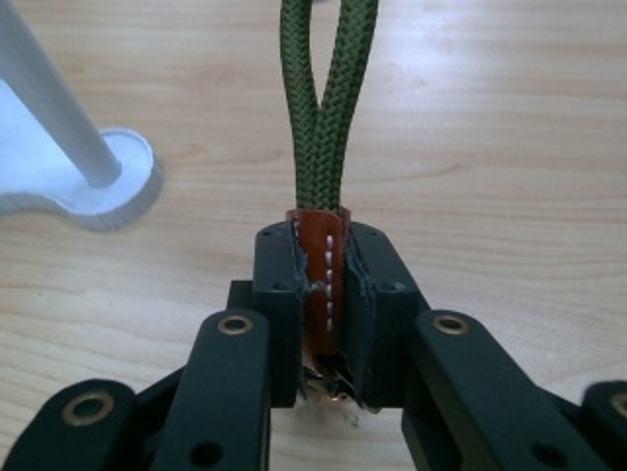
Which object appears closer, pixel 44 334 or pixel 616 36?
pixel 44 334

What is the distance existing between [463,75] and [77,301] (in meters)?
0.252

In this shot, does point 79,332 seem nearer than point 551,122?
Yes

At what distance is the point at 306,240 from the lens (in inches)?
3.54

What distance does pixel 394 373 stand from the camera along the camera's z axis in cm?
7.9

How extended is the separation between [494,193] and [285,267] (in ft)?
0.571

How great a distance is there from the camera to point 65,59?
28.8 centimetres

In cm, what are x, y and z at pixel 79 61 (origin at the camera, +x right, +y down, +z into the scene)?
(-16.5, -12.2, 28.6)

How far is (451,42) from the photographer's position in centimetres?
27.8

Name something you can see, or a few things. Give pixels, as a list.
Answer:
- green cord keychain [326, 118]

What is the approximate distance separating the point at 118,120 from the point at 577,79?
27.6cm

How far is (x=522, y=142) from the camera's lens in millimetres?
238

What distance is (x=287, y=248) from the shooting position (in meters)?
0.089

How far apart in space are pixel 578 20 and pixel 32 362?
37.1 centimetres

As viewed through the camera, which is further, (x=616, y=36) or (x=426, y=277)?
(x=616, y=36)

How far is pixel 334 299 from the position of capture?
0.299ft

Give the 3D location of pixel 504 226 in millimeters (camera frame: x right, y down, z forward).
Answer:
(93, -4, 214)

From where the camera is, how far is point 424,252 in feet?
0.686
